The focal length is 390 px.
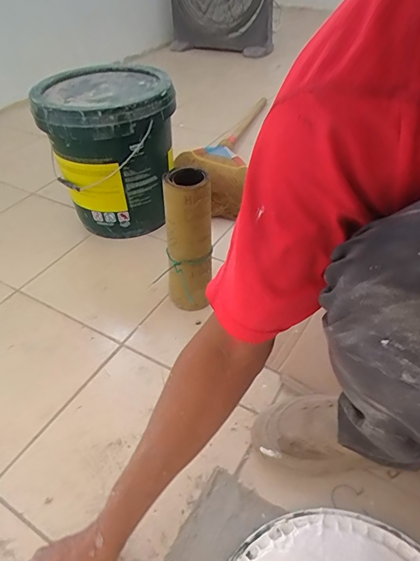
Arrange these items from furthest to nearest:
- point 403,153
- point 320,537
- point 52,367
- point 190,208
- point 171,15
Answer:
1. point 171,15
2. point 52,367
3. point 190,208
4. point 320,537
5. point 403,153

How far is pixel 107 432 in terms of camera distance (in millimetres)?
626

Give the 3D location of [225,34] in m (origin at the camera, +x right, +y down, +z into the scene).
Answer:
(0.085, -1.354, 2.162)

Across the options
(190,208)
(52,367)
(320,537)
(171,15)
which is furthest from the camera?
(171,15)

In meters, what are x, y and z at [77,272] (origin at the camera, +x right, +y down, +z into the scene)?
(-0.310, -0.018, 0.917)

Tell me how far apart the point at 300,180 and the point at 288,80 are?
6.9 centimetres

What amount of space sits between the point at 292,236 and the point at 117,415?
476mm

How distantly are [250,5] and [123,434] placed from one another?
2322 mm

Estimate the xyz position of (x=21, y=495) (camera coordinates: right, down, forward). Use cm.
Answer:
(-26.9, 30.7, 56.0)

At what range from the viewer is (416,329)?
0.610ft

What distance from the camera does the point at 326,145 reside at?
24.9cm

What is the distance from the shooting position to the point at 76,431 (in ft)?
2.060

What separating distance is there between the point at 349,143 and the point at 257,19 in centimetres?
230.3

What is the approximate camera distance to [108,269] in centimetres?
92.6

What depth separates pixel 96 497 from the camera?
557 mm

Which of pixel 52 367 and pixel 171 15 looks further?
pixel 171 15

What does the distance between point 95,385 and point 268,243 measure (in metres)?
0.498

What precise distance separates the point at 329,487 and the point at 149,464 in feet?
0.939

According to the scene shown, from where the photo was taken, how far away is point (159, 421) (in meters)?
0.428

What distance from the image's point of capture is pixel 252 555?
48.6 centimetres

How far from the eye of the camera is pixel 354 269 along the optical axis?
21.3 cm

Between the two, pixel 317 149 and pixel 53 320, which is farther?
pixel 53 320

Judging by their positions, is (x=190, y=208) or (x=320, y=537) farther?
(x=190, y=208)
